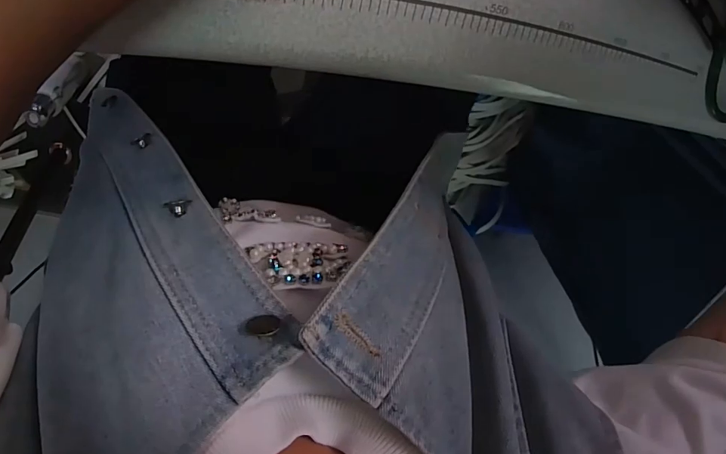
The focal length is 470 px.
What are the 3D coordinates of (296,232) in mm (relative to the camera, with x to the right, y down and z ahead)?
(-41, 4, 286)

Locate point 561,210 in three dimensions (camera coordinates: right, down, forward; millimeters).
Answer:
(428, -22, 939)

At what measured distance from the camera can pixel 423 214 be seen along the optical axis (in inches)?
10.61

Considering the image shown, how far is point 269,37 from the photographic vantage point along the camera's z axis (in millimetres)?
226

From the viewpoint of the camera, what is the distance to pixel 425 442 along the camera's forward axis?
190 millimetres

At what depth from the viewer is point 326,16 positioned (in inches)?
8.75

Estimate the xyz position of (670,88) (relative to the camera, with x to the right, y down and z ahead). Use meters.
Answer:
(0.245, -0.096, 0.295)

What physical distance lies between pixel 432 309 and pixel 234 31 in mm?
176

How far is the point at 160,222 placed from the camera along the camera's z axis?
24.1 centimetres

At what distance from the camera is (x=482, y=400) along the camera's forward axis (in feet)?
0.713

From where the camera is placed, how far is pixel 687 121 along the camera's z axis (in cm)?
32.2

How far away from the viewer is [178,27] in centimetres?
21.3

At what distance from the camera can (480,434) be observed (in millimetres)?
205
